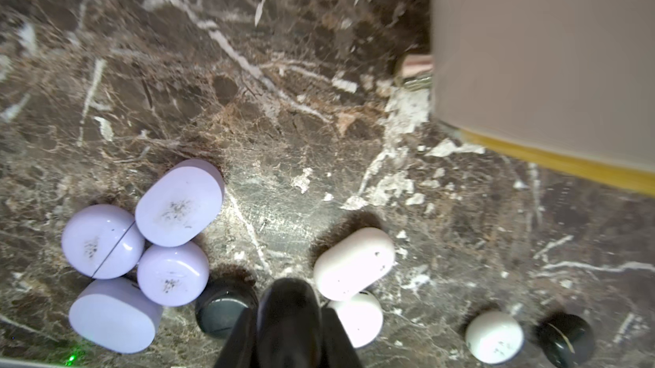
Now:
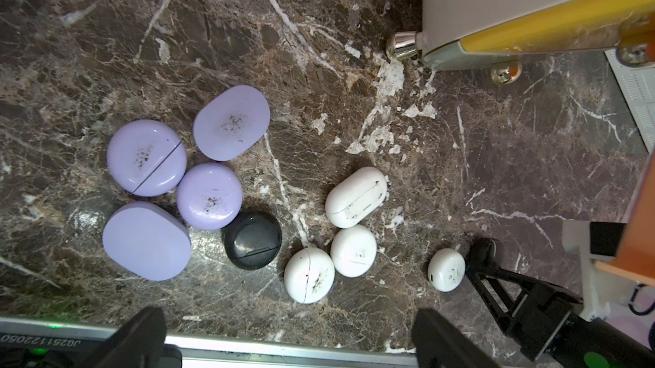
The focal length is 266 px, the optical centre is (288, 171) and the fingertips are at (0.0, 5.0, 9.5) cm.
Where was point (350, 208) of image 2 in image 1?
[340, 283]
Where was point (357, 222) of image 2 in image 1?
[353, 294]
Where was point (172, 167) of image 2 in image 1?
[123, 254]
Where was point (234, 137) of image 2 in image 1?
[180, 224]
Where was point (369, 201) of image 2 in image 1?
[365, 276]
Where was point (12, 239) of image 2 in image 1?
[13, 306]
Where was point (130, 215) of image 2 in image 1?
[89, 301]
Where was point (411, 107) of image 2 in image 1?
[442, 144]
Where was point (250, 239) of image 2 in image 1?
[217, 316]
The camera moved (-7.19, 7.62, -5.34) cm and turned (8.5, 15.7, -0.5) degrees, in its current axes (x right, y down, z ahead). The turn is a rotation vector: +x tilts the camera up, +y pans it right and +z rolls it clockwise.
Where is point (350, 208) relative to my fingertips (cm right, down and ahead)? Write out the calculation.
Match in image 1: (340, 283)
Lens distortion: small
With the camera's turn undone = (340, 283) rotated by (-8.5, -15.7, 0.5) degrees = (266, 331)
Disparity in y = 331 - 208 = 123 px
Pixels from centre = 331 - 171 = 160 px
Depth = (focal length * move down - pixels from centre * move ahead) / disparity = (266 * 7.62 - 160 * (-5.34)) / 123 = (2026.92 - (-854.4)) / 123 = 2881.32 / 123 = 23.4 cm
Right of the camera ~ 5.5 cm
Down from the camera ~ 3.1 cm
Offset = (right, down, depth) - fingertips = (5.5, 3.1, 23.4) - (0.0, 5.0, 9.5) = (5.5, -1.9, 13.9) cm
Between the fingers? no
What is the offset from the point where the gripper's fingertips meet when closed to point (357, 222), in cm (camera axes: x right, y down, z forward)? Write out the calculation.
Match in image 1: (353, 294)
Lens distortion: small
With the camera's turn undone = (353, 294) rotated by (-8.5, -15.7, 0.5) degrees = (280, 342)
Disparity in y = 342 - 222 = 120 px
Pixels from centre = 342 - 171 = 171 px
Depth = (focal length * move down - pixels from centre * move ahead) / disparity = (266 * 7.62 - 171 * (-5.34)) / 120 = (2026.92 - (-913.14)) / 120 = 2940.06 / 120 = 24.5 cm
Right of the camera ~ 6.4 cm
Down from the camera ~ 4.4 cm
Offset = (right, down, depth) - fingertips = (6.4, 4.4, 24.5) - (0.0, 5.0, 9.5) = (6.4, -0.6, 15.0) cm
Between the fingers? no
